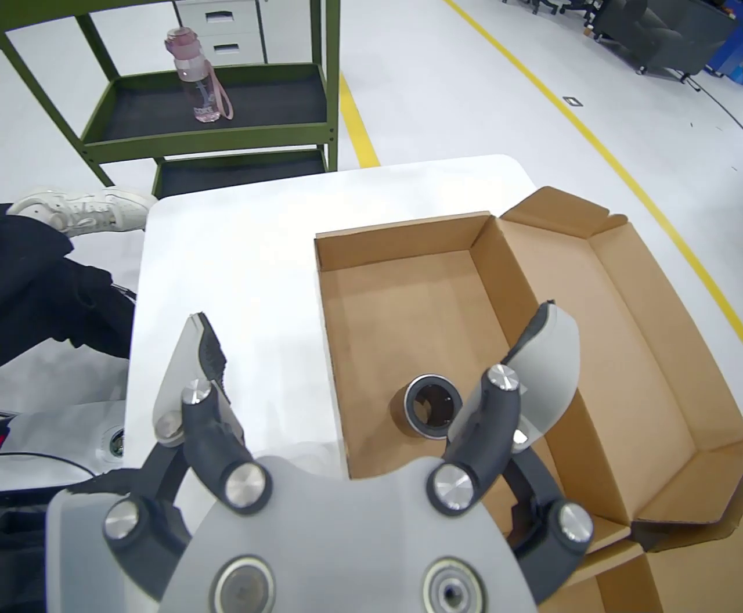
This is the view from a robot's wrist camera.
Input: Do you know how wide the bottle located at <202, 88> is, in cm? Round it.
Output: 9 cm, roughly.
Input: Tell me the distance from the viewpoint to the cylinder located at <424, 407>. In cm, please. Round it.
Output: Close to 27 cm.
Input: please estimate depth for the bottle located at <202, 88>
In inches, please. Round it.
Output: Roughly 27 in.
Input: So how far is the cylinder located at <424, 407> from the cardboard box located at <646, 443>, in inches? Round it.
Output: About 8 in.
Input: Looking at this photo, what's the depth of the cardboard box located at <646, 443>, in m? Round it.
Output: It's roughly 0.23 m from the lens.
